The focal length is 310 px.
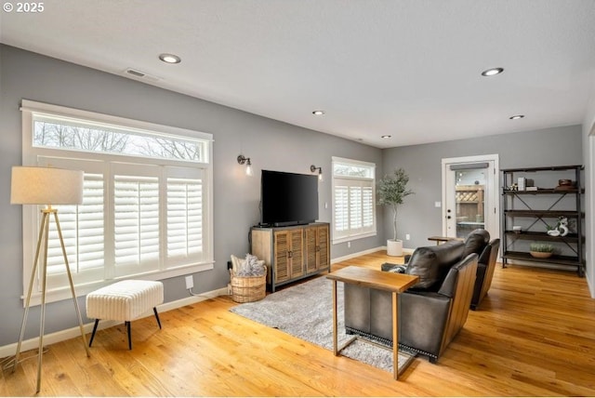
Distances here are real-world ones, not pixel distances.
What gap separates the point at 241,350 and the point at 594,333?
334cm

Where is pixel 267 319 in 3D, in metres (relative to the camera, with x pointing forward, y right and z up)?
(3.32, -0.33, -1.30)

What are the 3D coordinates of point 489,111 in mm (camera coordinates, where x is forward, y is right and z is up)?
(4520, 2819, 1290)

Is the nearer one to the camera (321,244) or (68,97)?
(68,97)

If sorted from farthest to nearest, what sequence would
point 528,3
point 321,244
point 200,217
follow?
point 321,244, point 200,217, point 528,3

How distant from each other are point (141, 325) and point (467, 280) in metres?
3.18

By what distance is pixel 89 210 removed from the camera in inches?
118

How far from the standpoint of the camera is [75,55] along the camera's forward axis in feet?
9.05

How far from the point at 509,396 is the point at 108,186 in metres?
3.76

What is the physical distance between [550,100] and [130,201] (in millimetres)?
5337

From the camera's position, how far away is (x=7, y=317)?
2578 mm

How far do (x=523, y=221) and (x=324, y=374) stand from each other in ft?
18.2

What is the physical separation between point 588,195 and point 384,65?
3.80m

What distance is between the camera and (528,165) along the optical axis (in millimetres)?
5844

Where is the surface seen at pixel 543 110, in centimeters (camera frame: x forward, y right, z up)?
(448, 358, 129)

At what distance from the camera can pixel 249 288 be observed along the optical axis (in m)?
3.84

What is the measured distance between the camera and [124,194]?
3.23 m

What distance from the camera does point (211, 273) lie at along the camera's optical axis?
406cm

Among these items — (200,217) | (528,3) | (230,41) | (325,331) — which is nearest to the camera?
(528,3)

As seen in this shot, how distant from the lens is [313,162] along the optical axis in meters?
5.76

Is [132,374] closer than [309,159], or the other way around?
[132,374]

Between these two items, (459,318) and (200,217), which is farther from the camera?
(200,217)

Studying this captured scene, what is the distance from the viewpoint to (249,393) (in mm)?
2068
